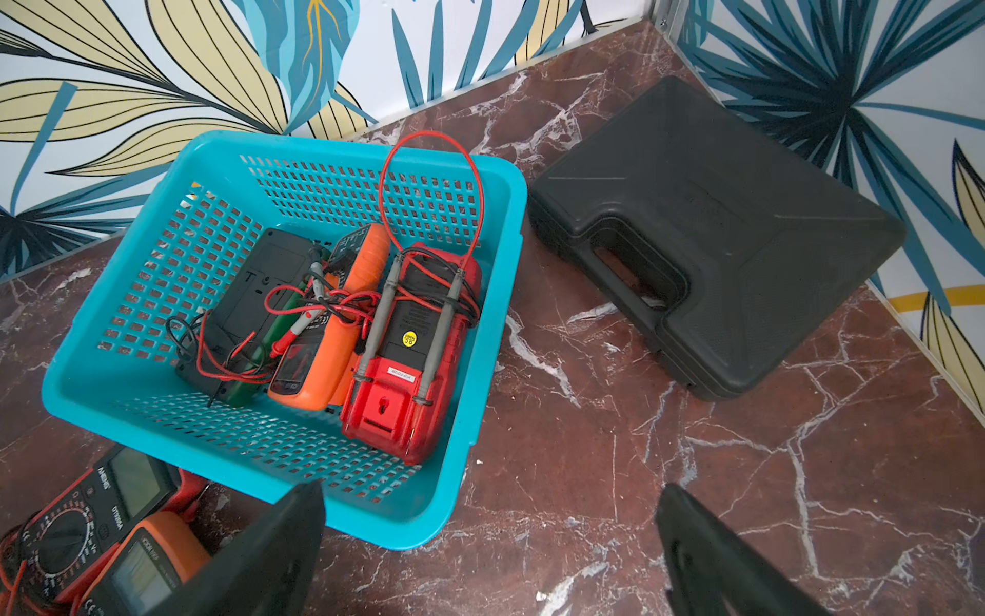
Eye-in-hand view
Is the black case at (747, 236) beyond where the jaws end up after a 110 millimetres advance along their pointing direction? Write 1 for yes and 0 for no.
1
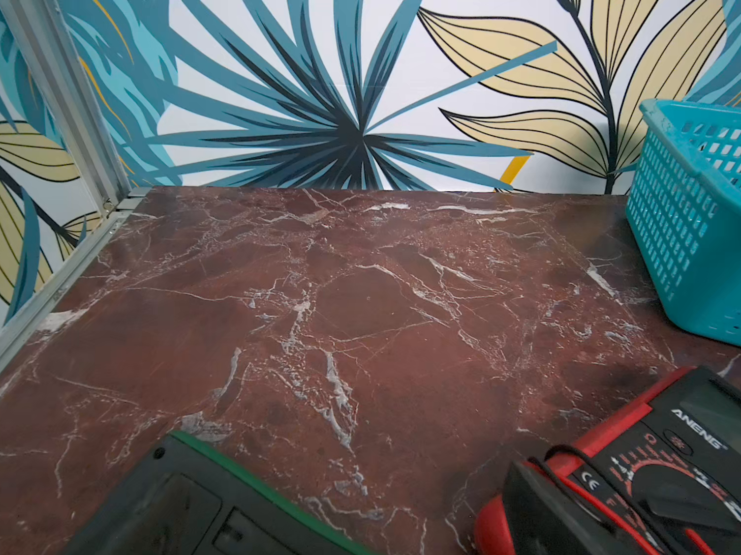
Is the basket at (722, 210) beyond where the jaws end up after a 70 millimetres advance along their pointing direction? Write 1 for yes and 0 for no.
1
